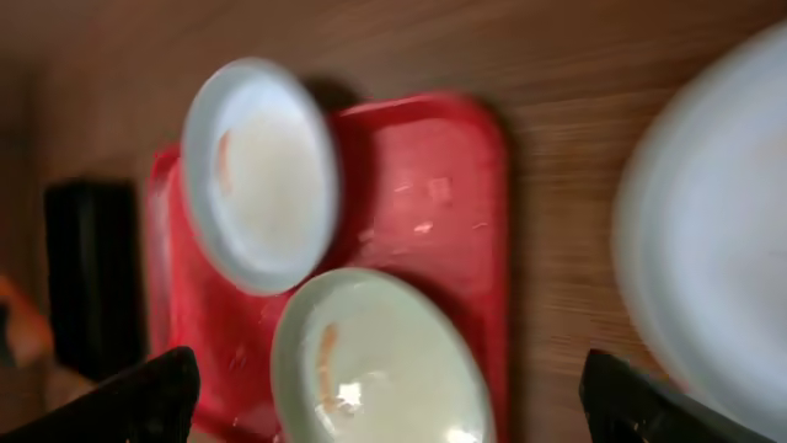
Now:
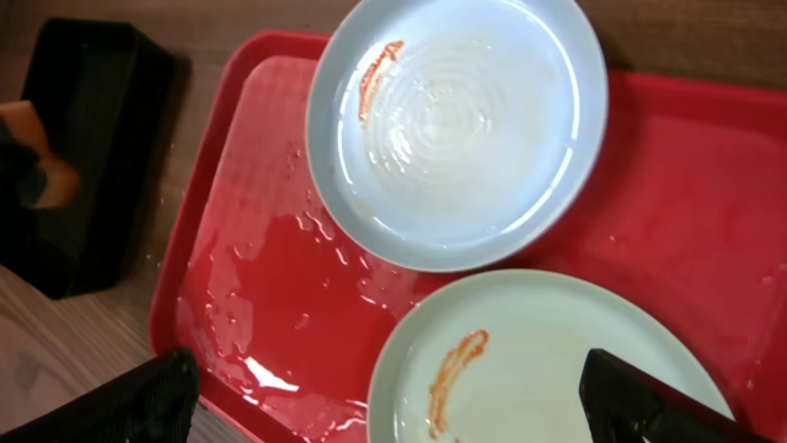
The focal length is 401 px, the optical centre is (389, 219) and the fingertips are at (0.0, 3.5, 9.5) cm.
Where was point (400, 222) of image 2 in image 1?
[268, 261]
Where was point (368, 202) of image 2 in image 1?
[249, 254]
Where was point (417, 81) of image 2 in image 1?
[247, 158]
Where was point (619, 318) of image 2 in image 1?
[395, 287]
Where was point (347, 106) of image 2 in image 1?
[215, 190]
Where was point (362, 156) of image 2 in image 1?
[237, 221]
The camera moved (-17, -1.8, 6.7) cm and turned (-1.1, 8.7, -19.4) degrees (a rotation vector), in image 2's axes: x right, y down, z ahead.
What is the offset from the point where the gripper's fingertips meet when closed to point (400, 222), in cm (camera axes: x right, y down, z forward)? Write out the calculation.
Same point in image 1: (268, 261)
Lens distortion: small
With the camera's turn undone = (268, 261) rotated by (1.1, -8.7, 19.4) degrees = (193, 200)
Disparity in x = 193 - 400 = -207 px
Pixels from centre = 193 - 389 = -196 px
Depth = (focal length × move right - pixels from centre × move ahead) / disparity = (401 × (-17) - (-196) × 6.7) / (-207) = (-6817 - (-1313.2)) / (-207) = -5503.8 / (-207) = 26.6 cm
Right of the camera = (x - centre x) × depth / focal length = (400 - 389) × 26.6 / 401 = 0.7 cm
Down from the camera = (y - centre y) × depth / focal length = (222 - 219) × 26.6 / 401 = 0.2 cm
From the fingertips = (right, down, depth) - fingertips = (0.7, 0.2, 26.6) - (0.0, 3.5, 9.5) = (0.7, -3.3, 17.1) cm
Is that point where the fingertips would close? no
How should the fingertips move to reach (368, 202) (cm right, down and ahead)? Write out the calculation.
Same point in image 1: (249, 254)
Lens distortion: small
With the camera's turn undone = (249, 254) rotated by (1.1, -8.7, 19.4) degrees = (175, 186)
Disparity in x = 175 - 368 = -193 px
Pixels from centre = 175 - 389 = -214 px
Depth = (focal length × move right - pixels from centre × move ahead) / disparity = (401 × (-17) - (-214) × 6.7) / (-193) = (-6817 - (-1433.8)) / (-193) = -5383.2 / (-193) = 27.9 cm
Right of the camera = (x - centre x) × depth / focal length = (368 - 389) × 27.9 / 401 = -1.5 cm
Down from the camera = (y - centre y) × depth / focal length = (202 - 219) × 27.9 / 401 = -1.2 cm
From the fingertips = (right, down, depth) - fingertips = (-1.5, -1.2, 27.9) - (0.0, 3.5, 9.5) = (-1.5, -4.7, 18.4) cm
Is that point where the fingertips would close? no
